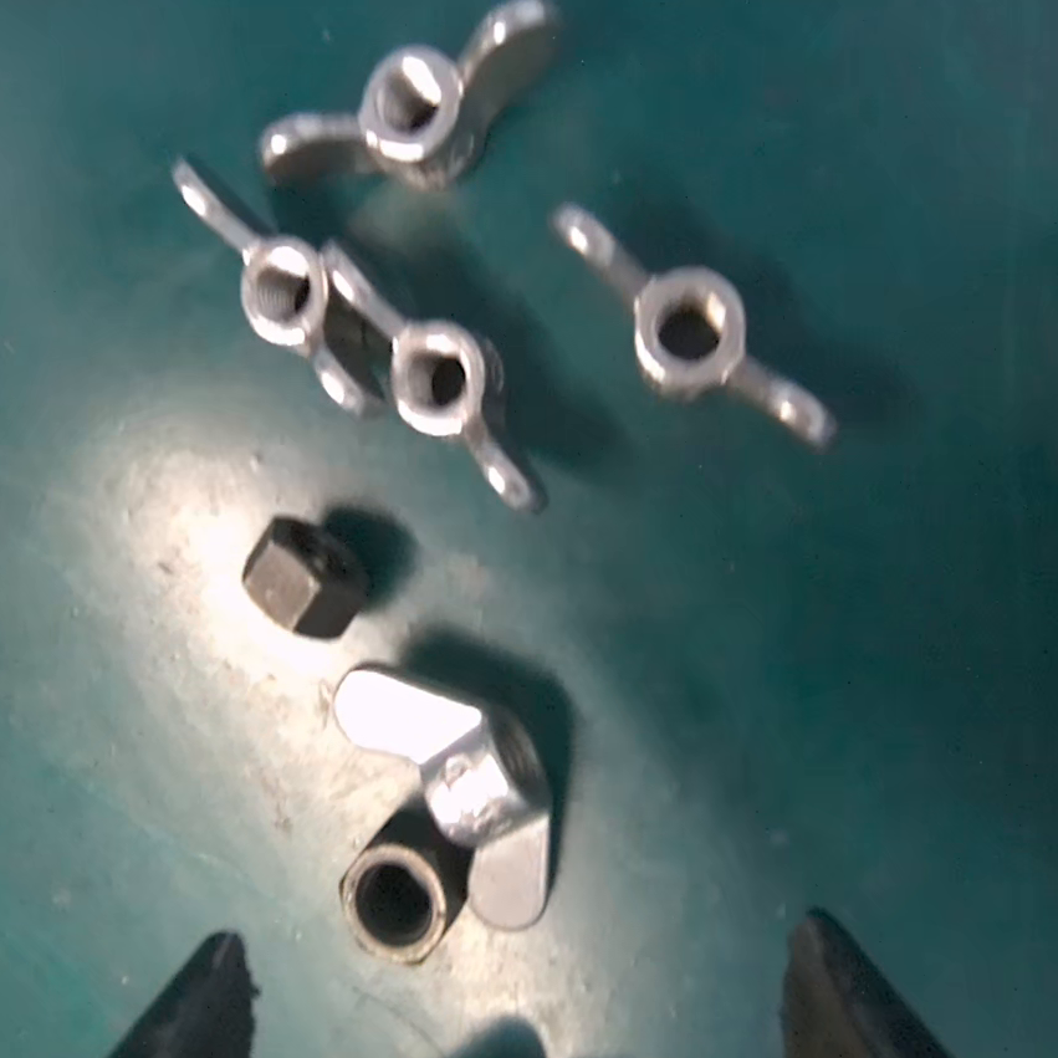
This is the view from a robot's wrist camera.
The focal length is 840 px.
### Measuring distance in pixels from the image's bottom edge, which of the black nut near x=301, y=578 or the dark nut near x=397, y=900 is closer?
The dark nut

### Which side border of the image, right or left, has less space between it and the black nut near x=301, y=578?
Left

